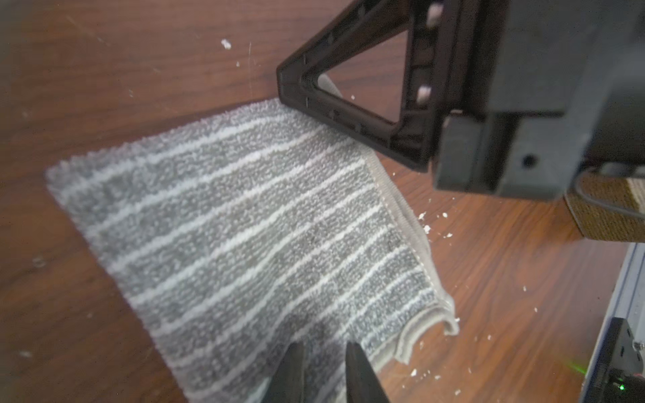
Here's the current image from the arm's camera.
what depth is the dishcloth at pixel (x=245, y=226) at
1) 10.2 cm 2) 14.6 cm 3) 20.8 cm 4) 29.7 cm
1
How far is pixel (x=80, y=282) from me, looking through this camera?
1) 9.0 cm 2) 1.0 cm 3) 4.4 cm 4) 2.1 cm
1
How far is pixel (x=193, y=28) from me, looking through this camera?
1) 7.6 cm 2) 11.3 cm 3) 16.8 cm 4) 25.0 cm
2
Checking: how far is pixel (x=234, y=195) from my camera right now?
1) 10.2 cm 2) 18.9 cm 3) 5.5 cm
1
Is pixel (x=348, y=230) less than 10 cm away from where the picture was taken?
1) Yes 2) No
2
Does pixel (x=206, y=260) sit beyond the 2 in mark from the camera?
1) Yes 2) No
1
